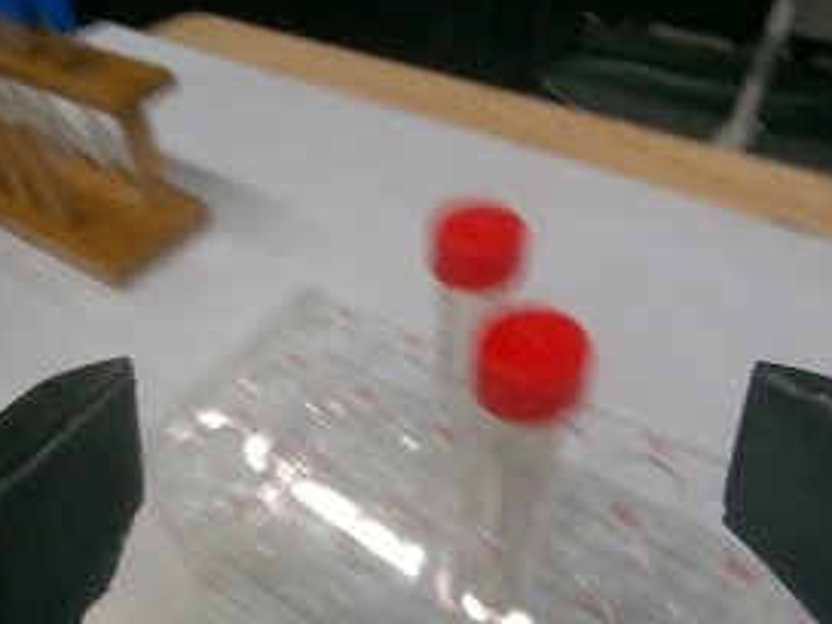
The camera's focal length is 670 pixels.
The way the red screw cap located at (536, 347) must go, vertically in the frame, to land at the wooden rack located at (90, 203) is up.
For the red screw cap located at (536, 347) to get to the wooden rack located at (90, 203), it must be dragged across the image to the left.
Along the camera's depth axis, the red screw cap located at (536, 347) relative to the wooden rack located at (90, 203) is closer.
